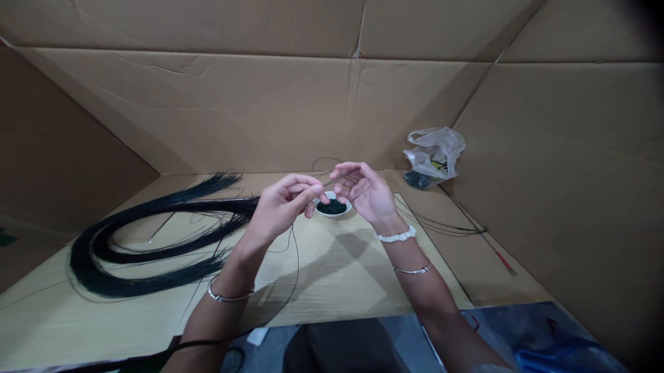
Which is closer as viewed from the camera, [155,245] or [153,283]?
[153,283]

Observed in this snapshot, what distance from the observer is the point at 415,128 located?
53.9 cm

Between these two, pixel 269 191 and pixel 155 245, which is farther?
pixel 155 245

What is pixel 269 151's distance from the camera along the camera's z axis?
609 millimetres

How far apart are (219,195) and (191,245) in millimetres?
209

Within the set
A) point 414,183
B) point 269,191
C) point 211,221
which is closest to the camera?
point 269,191

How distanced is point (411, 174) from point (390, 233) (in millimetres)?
442

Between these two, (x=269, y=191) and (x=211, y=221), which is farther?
(x=211, y=221)

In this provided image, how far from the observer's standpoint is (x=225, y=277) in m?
0.199

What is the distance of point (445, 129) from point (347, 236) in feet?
1.662

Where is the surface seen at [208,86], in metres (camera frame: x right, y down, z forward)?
(-0.324, -0.356, 0.431)

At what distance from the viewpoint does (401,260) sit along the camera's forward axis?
26.0 centimetres

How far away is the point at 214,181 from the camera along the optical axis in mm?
595

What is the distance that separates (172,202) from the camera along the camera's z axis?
1.698 ft

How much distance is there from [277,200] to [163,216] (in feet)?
1.729

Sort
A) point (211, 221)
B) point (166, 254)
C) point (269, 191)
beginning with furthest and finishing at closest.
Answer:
point (211, 221), point (166, 254), point (269, 191)

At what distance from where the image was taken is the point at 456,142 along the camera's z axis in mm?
481

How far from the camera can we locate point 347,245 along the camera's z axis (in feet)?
1.353

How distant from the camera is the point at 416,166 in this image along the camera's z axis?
1.569 ft

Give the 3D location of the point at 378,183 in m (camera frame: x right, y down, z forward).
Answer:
(0.064, -0.007, 0.216)

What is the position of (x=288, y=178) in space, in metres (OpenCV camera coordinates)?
(-0.054, -0.016, 0.210)

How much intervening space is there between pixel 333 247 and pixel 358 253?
2.53 inches

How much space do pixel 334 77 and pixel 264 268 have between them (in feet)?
2.139
